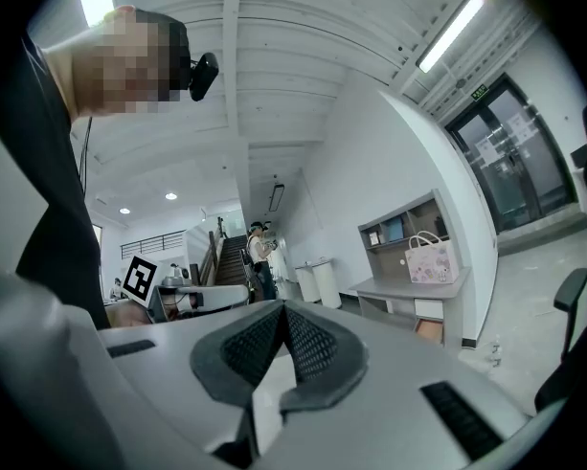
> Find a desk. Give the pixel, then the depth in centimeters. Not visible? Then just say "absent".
(414, 290), 81.9cm
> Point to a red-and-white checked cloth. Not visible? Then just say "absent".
absent
